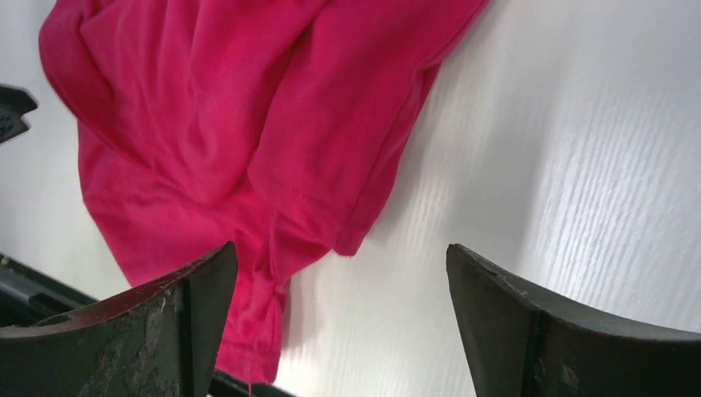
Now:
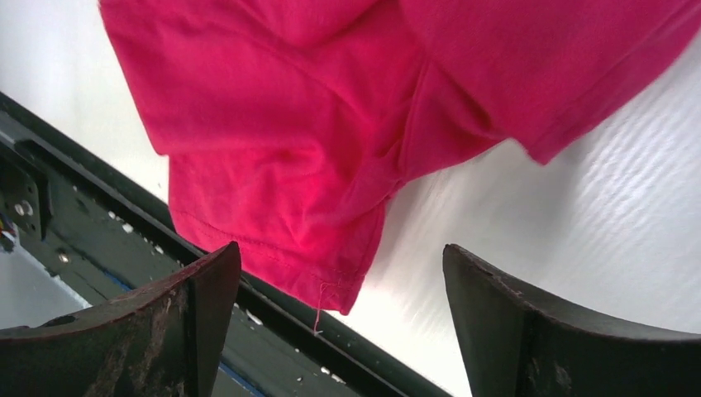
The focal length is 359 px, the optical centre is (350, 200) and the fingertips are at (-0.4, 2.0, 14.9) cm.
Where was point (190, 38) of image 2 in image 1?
[144, 207]
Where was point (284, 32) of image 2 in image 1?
[198, 197]
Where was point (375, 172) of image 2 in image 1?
[259, 280]
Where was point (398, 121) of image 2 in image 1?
[269, 243]
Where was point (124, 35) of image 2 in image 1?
[101, 213]
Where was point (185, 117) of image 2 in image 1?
[148, 259]
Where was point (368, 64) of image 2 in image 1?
[252, 209]
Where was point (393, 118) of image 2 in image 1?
[268, 242]
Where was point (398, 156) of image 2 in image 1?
[269, 268]
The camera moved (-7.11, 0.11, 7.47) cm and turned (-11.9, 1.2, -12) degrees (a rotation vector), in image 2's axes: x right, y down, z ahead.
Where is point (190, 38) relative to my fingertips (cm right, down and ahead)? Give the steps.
Match in image 1: (144, 207)
Lens distortion: small
Corrected for the turn = (144, 207) rotated by (11.9, -1.2, 12) degrees = (139, 86)
Disparity in x = 139 - 190 = -51 px
Pixels from centre = 139 - 350 = -211 px
Depth = (focal length × move right - pixels from centre × move ahead) / disparity = (359 × (-7.11) - (-211) × 7.47) / (-51) = (-2552.49 - (-1576.17)) / (-51) = -976.32 / (-51) = 19.1 cm
Right of the camera ≈ -8.6 cm
Down from the camera ≈ -8.7 cm
From the fingertips = (right, down, depth) - fingertips = (-8.6, -8.7, 19.1) - (-0.4, 2.0, 14.9) = (-8.2, -10.7, 4.2) cm
Between the fingers? no
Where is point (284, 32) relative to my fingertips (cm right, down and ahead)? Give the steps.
Match in image 1: (198, 197)
Lens distortion: small
Corrected for the turn = (198, 197) rotated by (11.9, -1.2, 12) degrees = (196, 87)
Disparity in x = 196 - 284 = -88 px
Pixels from centre = 196 - 350 = -154 px
Depth = (focal length × move right - pixels from centre × move ahead) / disparity = (359 × (-7.11) - (-154) × 7.47) / (-88) = (-2552.49 - (-1150.38)) / (-88) = -1402.11 / (-88) = 15.9 cm
Right of the camera = (x - centre x) × depth / focal length = (284 - 350) × 15.9 / 359 = -2.9 cm
Down from the camera = (y - centre y) × depth / focal length = (32 - 200) × 15.9 / 359 = -7.4 cm
From the fingertips = (right, down, depth) - fingertips = (-2.9, -7.4, 15.9) - (-0.4, 2.0, 14.9) = (-2.5, -9.4, 1.0) cm
Between the fingers? no
